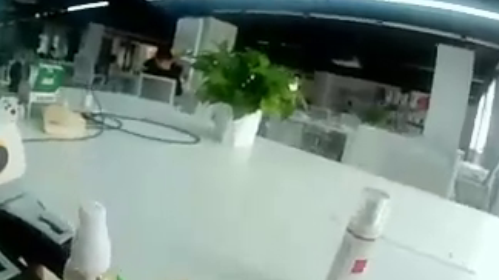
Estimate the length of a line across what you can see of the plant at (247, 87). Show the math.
Real size ≈ 18.7 cm
Edge pixels: (246, 50), (248, 112)
Size in pixels = √((248 − 246)² + (112 − 50)²) = 62 px
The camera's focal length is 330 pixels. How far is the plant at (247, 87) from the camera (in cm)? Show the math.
Distance from the camera = focal length × real size / size in pixels = 330 × 18.7 / 62 = 99.5 cm
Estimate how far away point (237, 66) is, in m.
0.953
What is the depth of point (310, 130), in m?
3.607
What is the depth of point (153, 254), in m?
0.330
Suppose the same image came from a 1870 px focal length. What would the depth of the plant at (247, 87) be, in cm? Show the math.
Distance from the camera = focal length × real size / size in pixels = 1870 × 18.7 / 62 = 564.0 cm
